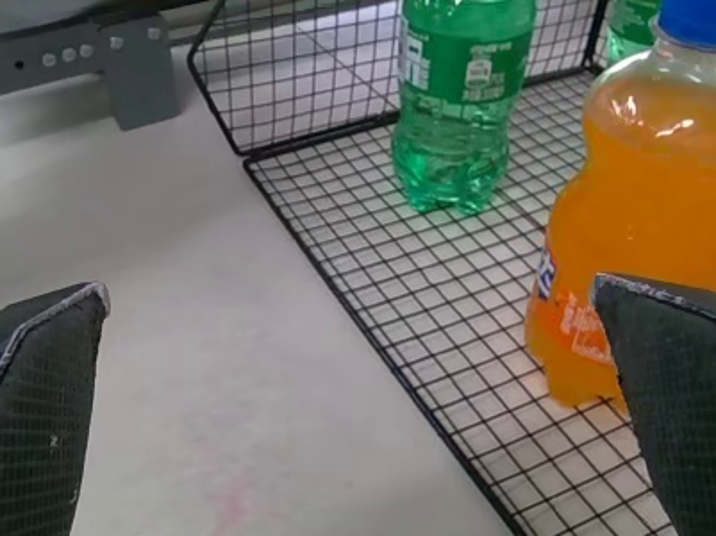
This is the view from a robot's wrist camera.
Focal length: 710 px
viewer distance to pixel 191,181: 0.386 m
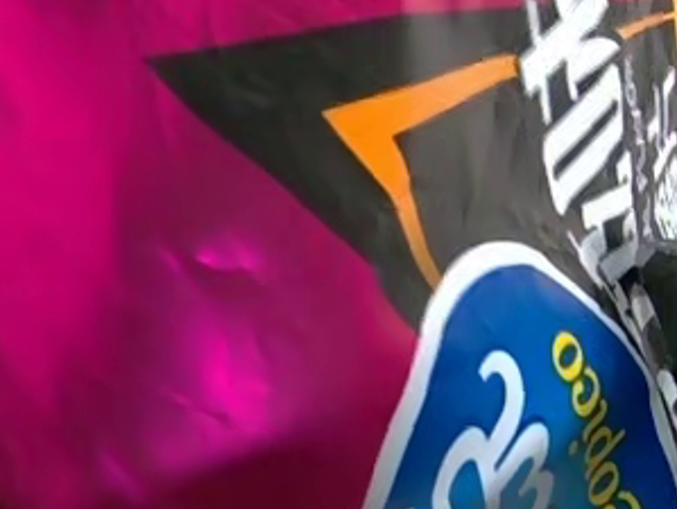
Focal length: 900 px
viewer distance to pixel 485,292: 0.085 m
